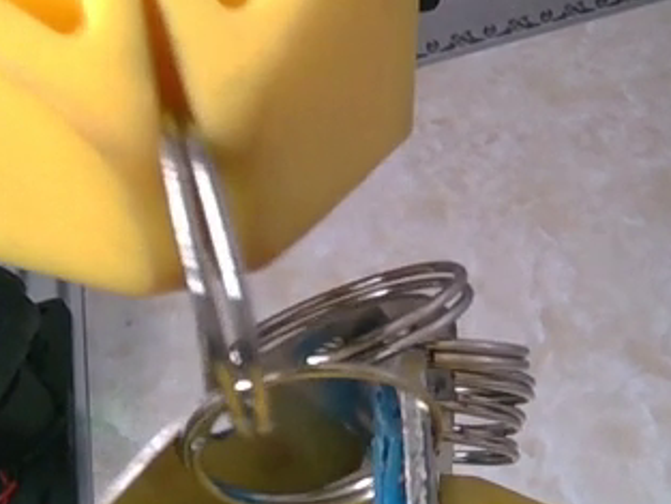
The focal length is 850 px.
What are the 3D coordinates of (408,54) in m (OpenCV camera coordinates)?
(0.007, -0.018, 0.075)

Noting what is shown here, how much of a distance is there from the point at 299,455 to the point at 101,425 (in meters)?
0.519

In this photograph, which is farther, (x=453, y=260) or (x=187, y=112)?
(x=453, y=260)

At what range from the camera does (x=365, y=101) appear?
0.069 metres

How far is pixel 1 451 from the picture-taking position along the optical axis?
521 mm

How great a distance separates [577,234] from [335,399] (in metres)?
0.548

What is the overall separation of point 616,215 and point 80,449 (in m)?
0.398

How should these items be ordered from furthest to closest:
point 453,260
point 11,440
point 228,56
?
point 453,260, point 11,440, point 228,56

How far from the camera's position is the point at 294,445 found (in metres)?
0.078

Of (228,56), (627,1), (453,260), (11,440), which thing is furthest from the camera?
(627,1)

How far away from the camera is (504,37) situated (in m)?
0.814

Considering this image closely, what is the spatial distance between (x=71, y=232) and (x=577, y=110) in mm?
659

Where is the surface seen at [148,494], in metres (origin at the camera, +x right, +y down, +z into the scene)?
(-0.016, 0.021, 0.075)

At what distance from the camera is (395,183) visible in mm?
658

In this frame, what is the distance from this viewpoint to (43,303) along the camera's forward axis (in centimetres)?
63.0

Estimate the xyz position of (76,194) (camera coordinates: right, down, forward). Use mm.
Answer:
(-17, -4, 58)

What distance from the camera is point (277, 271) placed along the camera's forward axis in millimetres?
622

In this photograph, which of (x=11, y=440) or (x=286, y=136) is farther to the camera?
(x=11, y=440)

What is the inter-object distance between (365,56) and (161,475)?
0.128 ft

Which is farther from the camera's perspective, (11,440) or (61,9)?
(11,440)

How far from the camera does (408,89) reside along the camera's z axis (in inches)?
3.05

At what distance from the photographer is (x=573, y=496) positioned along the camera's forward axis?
1.577 feet
